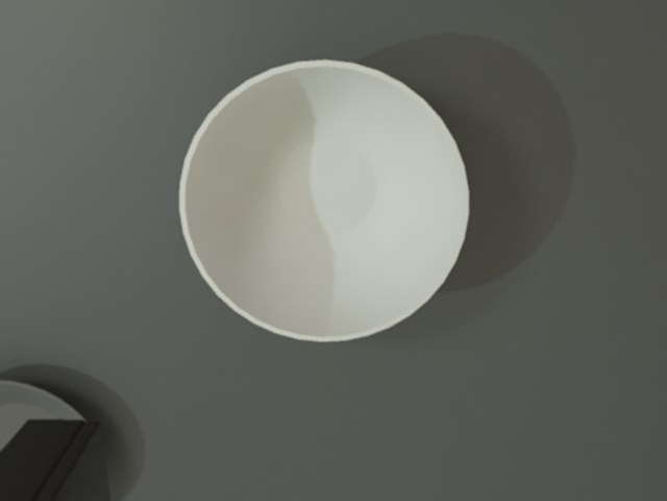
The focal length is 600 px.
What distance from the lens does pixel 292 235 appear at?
40.8 centimetres

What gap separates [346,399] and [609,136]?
26.1 centimetres

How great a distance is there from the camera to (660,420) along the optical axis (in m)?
0.455

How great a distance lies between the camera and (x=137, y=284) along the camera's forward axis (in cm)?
42.8

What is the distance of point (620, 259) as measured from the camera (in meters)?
0.414

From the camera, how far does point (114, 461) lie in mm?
479

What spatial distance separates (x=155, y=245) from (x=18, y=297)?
0.112 m

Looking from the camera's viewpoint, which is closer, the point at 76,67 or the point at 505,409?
the point at 76,67

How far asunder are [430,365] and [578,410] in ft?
0.393

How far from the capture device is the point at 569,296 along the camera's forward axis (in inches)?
16.68

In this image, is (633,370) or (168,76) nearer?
(168,76)

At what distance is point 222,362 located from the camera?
44.7cm

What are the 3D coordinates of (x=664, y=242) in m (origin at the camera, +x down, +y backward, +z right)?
(-0.005, -0.409, 0.227)

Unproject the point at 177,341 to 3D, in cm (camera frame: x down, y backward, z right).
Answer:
(6.8, -44.3, -11.6)

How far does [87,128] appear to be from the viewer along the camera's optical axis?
393mm

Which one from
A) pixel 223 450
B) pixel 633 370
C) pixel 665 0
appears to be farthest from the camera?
pixel 223 450

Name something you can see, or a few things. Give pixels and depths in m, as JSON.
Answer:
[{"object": "bowl", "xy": [323, 200], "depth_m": 0.401}]

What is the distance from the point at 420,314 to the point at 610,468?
0.665ft
